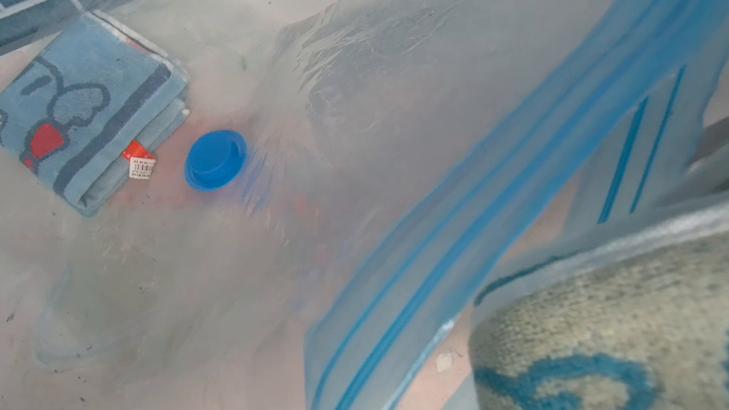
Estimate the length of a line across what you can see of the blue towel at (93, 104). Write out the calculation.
Actual size ≈ 14.7 cm
Opposite edges: (30, 170), (152, 44)
Apparent size = √((152 − 30)² + (170 − 44)²) = 175 px
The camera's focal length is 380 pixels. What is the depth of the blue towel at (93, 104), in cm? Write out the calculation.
Depth = focal length × actual size / apparent size = 380 × 14.7 / 175 = 31.9 cm
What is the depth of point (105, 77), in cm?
34.4
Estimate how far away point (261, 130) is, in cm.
31.6
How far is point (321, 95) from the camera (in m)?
0.322
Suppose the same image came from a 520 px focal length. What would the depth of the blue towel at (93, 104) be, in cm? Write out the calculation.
Depth = focal length × actual size / apparent size = 520 × 14.7 / 175 = 43.7 cm
